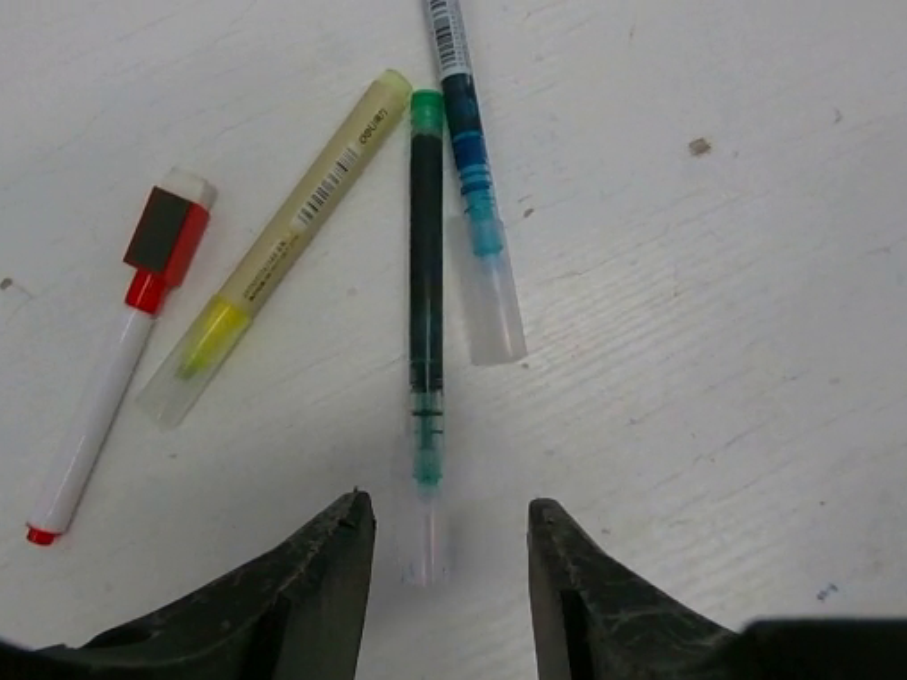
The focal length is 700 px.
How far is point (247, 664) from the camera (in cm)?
7.1
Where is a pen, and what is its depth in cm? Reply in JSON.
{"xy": [218, 329], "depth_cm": 19.6}
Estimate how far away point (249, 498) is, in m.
0.206
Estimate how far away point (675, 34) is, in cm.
20.7
